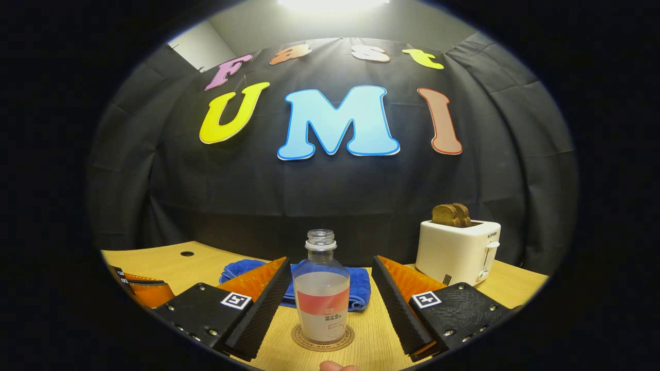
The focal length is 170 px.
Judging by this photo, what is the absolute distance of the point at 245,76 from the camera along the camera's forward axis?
53.2 centimetres

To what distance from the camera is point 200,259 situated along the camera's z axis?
38.3cm

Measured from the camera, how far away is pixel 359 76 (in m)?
0.465

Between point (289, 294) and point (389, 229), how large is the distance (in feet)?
1.026

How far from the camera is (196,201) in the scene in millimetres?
497

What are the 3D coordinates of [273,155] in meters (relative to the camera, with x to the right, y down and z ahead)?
(-0.173, -0.115, 0.466)

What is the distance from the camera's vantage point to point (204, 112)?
0.521 m

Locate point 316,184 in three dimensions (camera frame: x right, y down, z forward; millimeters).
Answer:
(-39, -15, 446)

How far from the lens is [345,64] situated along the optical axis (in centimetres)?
47.9

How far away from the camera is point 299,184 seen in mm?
452

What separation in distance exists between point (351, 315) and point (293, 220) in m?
0.317

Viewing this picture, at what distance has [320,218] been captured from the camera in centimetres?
44.0

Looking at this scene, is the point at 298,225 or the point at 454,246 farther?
the point at 298,225

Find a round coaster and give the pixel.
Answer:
[348, 337]

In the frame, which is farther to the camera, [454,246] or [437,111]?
[437,111]

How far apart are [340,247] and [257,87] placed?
0.727 m

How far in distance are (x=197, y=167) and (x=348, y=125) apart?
1.957ft

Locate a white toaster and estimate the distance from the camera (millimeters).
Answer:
(456, 250), 232 millimeters

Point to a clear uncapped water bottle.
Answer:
[320, 293]

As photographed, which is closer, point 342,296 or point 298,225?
point 342,296
